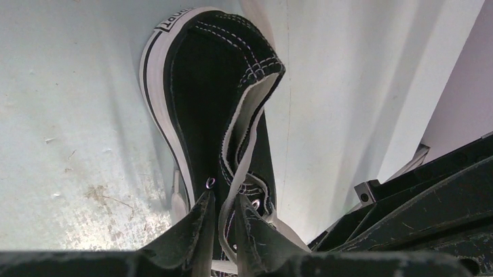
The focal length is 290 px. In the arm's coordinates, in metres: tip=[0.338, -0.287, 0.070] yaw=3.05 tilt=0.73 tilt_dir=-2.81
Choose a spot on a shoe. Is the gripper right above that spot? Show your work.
Shoe: at (212, 69)
Where the gripper would land: (193, 173)
Error right in the picture ~ 0.009 m
Error up in the picture ~ 0.059 m
Picture right, in the arm's axes = (cos(yaw), sin(yaw)) = (cos(3.05), sin(3.05)) = (-0.996, 0.091)
Picture up, in the arm's axes = (-sin(yaw), cos(yaw)) = (-0.091, -0.996)
Move = error right * picture right + error up * picture up = 0.009 * (-0.996, 0.091) + 0.059 * (-0.091, -0.996) = (-0.014, -0.058) m
Target = tip + move = (0.338, -0.287) + (-0.014, -0.058) = (0.324, -0.345) m
Distance to move = sqrt((-0.014)**2 + (-0.058)**2) = 0.060 m
Lined up (within 0.02 m)? 0.060 >= 0.02, so no
